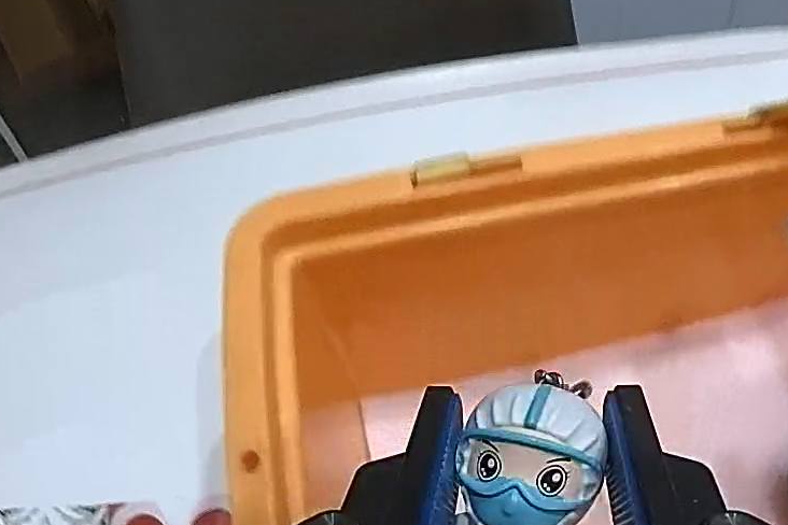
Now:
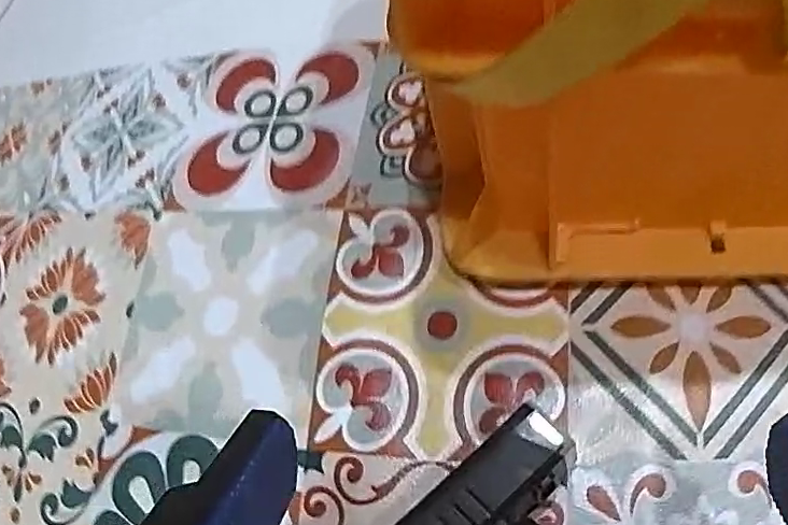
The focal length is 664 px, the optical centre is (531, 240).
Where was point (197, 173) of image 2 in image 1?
out of view
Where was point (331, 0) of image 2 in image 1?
[194, 433]
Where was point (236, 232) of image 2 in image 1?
out of view
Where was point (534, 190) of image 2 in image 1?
out of view
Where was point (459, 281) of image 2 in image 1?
out of view
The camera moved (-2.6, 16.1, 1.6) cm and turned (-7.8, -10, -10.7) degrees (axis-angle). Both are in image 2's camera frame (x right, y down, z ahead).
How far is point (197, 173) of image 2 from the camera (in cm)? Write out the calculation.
In image 1: out of view, so can't triangulate
Depth ≈ 28.0 cm
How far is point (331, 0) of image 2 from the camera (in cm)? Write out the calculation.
In image 1: (194, 433)
Lens distortion: too large to triangulate
Depth ≈ 33.6 cm
